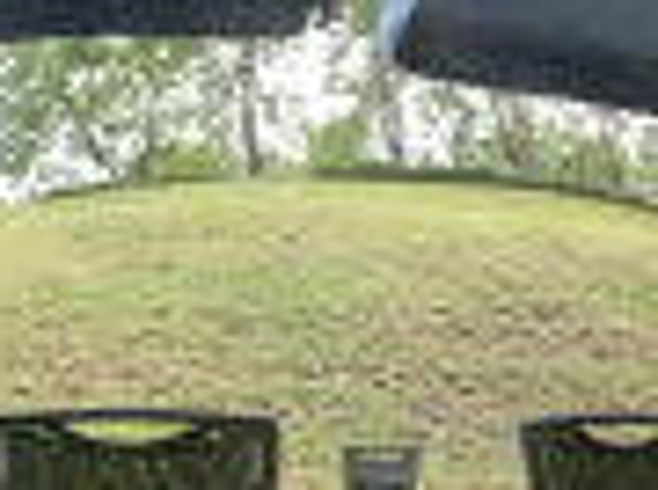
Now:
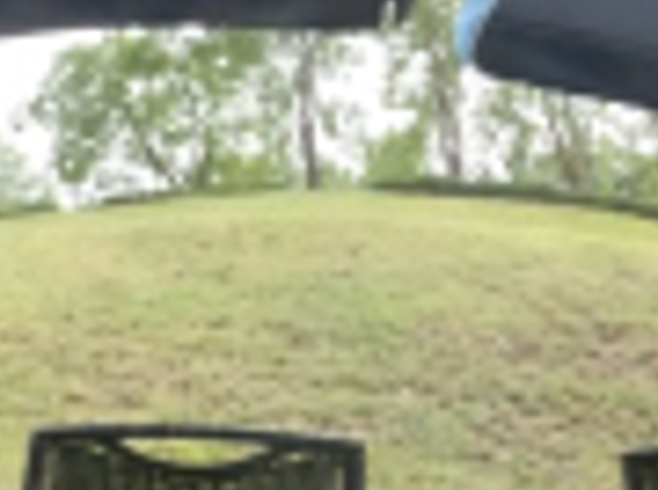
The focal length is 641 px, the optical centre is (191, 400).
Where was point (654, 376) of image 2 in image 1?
[590, 354]
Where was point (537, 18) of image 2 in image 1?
[459, 17]
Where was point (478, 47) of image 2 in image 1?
[398, 49]
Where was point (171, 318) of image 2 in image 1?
[114, 309]
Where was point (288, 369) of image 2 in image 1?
[228, 355]
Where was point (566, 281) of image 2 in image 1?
[500, 263]
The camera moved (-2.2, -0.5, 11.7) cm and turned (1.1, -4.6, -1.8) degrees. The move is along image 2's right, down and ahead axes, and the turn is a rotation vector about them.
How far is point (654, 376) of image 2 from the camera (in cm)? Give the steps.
Same point in image 1: (590, 354)
Lens distortion: too large to triangulate
Depth by eye ≈ 302.7 cm
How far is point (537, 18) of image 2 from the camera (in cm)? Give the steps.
Same point in image 1: (459, 17)
Lens distortion: too large to triangulate
Depth by eye ≈ 137.5 cm
